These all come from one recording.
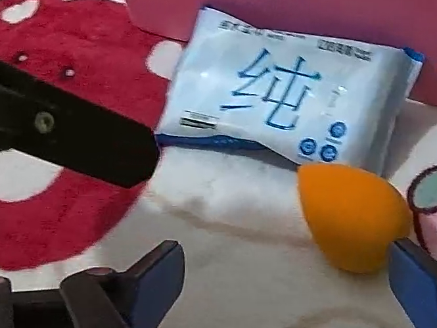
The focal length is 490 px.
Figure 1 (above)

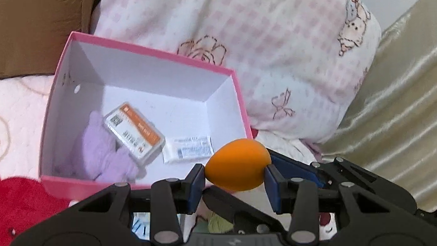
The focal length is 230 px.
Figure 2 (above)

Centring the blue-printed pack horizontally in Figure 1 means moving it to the left.
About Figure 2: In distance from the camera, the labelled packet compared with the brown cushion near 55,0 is farther.
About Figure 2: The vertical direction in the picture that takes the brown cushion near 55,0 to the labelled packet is down.
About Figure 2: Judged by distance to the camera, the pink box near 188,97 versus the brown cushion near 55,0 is farther.
